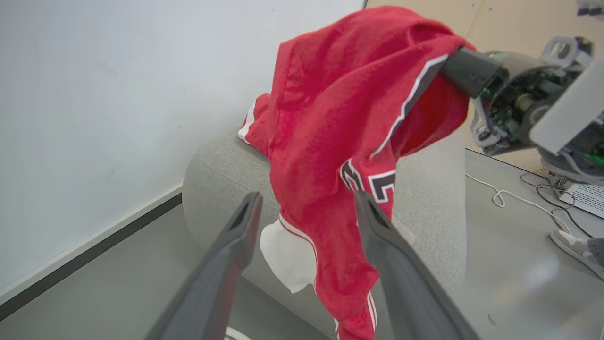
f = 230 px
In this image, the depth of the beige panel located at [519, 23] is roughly 95.9 centimetres.
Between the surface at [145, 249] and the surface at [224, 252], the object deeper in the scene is the surface at [145, 249].
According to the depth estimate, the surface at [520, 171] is 144.0 centimetres from the camera.
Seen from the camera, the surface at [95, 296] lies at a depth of 52.4 centimetres.
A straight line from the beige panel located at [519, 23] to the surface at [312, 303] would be 141.7 centimetres long.
